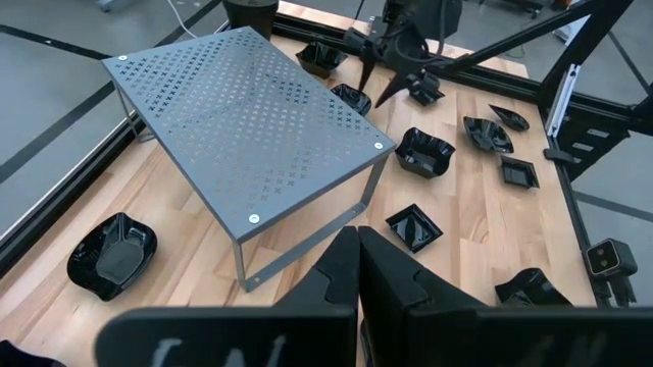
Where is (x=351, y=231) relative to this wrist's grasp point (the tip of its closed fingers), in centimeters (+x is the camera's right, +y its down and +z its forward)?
(-0.3, -0.5, -0.9)

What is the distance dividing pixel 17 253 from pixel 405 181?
0.52 meters

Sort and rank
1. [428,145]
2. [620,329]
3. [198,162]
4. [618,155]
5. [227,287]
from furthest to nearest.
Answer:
[618,155] > [428,145] > [227,287] > [198,162] > [620,329]

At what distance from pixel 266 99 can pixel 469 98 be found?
0.52 m

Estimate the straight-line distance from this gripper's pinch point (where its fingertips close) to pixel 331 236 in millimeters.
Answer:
358

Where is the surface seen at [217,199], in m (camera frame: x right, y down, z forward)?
(-0.106, 0.012, 0.315)

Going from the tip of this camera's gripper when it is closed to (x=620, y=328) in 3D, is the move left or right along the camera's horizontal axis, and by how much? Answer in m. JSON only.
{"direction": "right", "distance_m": 0.021}

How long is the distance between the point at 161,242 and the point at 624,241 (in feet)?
7.31

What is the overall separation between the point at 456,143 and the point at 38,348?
2.183ft

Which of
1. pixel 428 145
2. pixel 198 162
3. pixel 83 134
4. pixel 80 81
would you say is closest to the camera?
pixel 198 162

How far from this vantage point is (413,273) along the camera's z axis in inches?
2.84

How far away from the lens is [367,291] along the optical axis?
8.9cm

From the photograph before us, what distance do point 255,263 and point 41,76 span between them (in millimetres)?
2255

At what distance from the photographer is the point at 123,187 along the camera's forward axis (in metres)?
0.46

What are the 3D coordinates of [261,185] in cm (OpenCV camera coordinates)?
(-6.8, -0.2, 33.3)

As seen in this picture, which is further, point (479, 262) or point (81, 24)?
point (81, 24)

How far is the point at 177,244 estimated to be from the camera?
423mm

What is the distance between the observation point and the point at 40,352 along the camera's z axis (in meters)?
0.33

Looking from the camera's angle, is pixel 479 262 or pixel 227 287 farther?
pixel 479 262

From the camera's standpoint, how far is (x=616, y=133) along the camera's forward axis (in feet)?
2.53

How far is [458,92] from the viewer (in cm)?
74.8

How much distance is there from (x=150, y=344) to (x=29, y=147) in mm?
2109

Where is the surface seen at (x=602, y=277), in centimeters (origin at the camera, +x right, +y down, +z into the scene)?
(39.0, 13.0, 46.6)

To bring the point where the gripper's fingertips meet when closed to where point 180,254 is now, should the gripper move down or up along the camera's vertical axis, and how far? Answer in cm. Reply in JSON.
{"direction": "down", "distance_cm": 6.6}

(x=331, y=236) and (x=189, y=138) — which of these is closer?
(x=189, y=138)

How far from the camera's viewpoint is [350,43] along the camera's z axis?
0.55 metres

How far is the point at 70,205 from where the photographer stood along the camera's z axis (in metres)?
0.43
